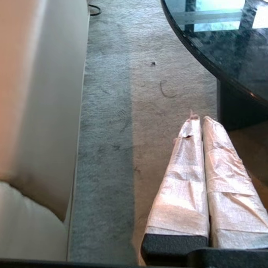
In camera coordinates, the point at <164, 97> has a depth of 95 cm.
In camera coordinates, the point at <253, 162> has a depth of 76 cm.
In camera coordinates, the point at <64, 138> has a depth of 56 cm.
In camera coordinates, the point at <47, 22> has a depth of 57 cm.
